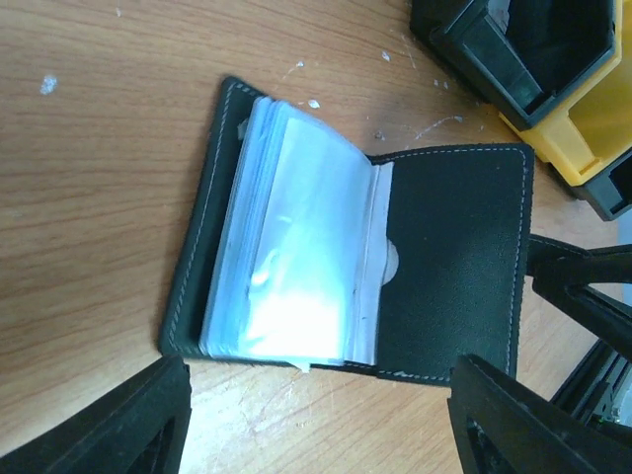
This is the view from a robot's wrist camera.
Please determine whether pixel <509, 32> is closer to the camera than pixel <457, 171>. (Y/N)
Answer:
N
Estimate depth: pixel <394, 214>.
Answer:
6.9 inches
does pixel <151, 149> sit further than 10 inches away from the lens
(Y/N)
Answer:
N
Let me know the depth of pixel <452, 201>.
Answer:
6.5 inches
